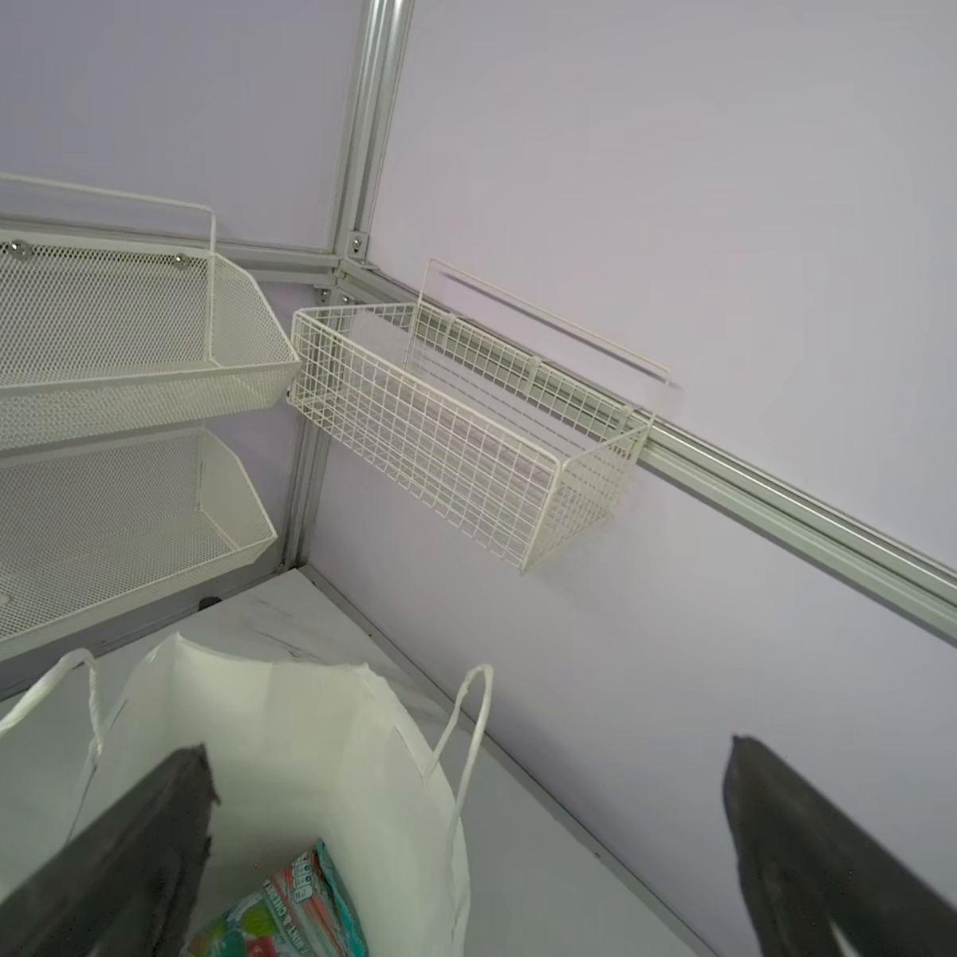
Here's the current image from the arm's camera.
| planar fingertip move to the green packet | Left by 10.9 cm, down by 32.4 cm. |
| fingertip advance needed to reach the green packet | 12.9 cm. |
